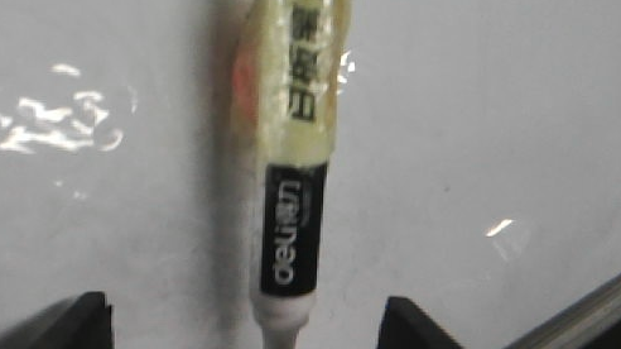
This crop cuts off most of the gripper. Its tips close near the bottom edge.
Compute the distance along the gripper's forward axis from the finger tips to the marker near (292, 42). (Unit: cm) ~1.6 centimeters
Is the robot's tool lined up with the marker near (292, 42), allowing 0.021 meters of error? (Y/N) N
